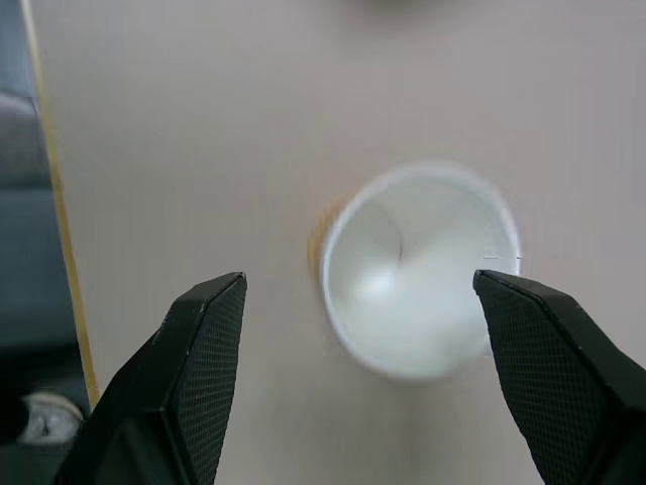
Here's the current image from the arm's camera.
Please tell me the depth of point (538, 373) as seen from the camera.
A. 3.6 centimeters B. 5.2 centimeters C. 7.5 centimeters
C
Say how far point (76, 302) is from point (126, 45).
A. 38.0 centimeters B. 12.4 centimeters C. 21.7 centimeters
B
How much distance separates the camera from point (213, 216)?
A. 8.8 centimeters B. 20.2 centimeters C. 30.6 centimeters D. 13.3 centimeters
B
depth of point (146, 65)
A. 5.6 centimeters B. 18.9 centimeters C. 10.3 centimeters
B
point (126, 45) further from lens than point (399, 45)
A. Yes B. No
B
